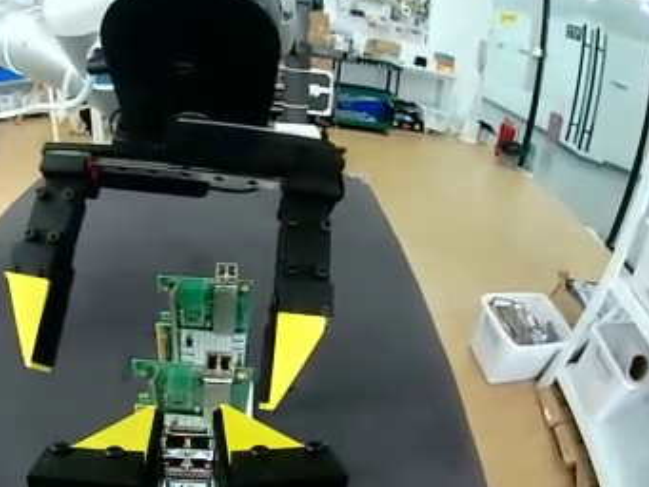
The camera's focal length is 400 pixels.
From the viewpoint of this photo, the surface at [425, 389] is 15in away.
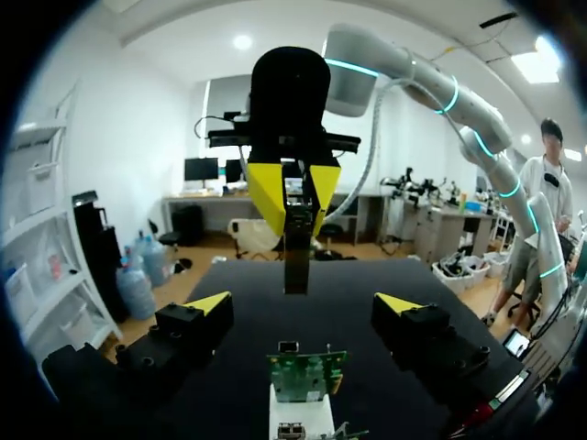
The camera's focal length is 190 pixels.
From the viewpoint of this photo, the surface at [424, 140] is 96in away.
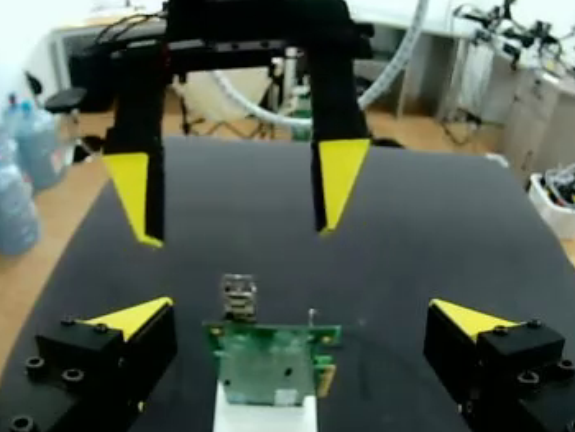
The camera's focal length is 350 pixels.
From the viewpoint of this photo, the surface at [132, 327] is 3in away.
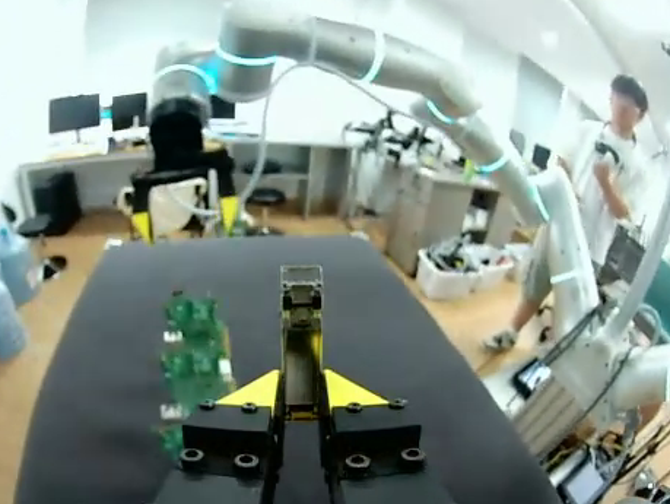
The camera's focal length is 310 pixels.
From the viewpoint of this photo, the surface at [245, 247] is 28in away.
